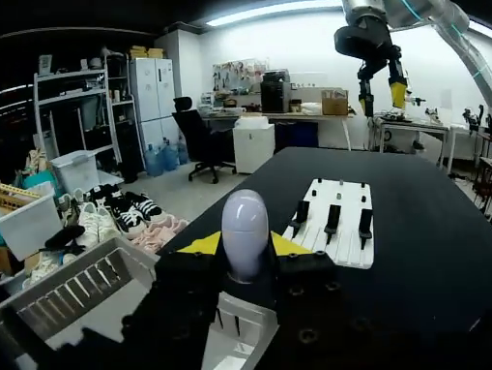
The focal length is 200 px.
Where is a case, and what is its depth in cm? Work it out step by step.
Pixel: (245, 228)
Opposite edges: (221, 236), (269, 236)
Span in the image = 269 - 221 = 48 px
True span ≈ 2.3 cm
Depth = focal length * true span / span in the image = 200 * 2.3 / 48 = 9.6 cm
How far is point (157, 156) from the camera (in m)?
2.811
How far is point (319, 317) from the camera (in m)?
0.047
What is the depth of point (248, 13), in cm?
280.0
